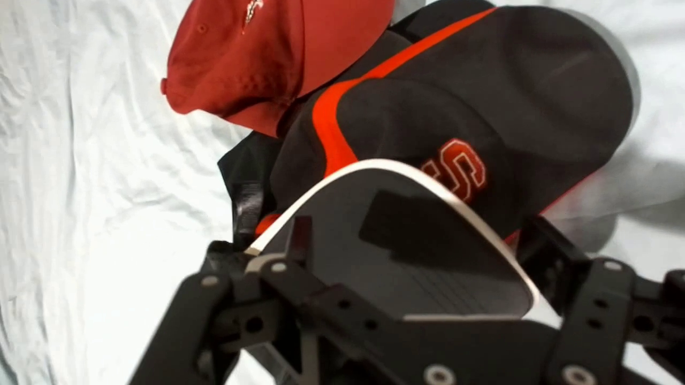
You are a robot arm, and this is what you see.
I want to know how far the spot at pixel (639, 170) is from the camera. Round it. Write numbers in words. Twenty-three centimetres.
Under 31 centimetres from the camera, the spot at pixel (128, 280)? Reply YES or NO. NO.
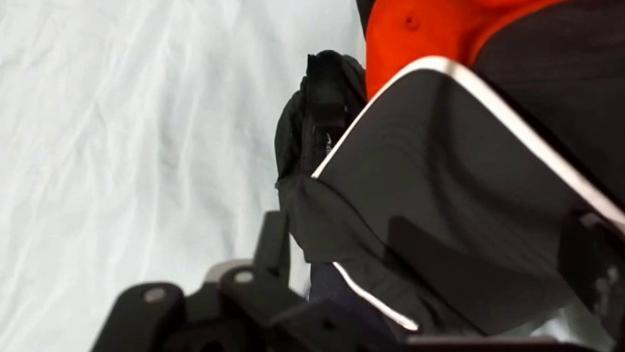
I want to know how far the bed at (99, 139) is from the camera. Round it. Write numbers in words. Fifty-seven centimetres.
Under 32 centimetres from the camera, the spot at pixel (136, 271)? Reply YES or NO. NO.
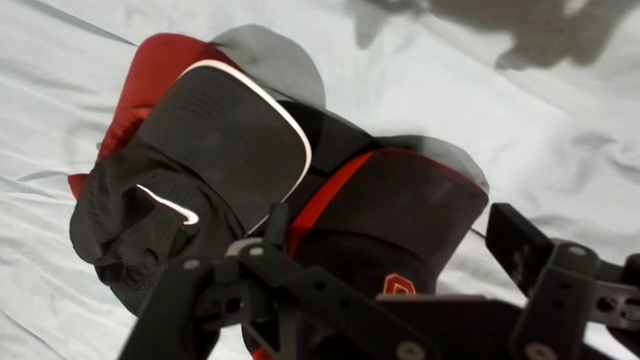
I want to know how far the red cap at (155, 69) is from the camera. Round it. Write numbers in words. Thirty-one centimetres.
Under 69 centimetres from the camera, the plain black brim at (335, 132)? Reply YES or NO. YES.
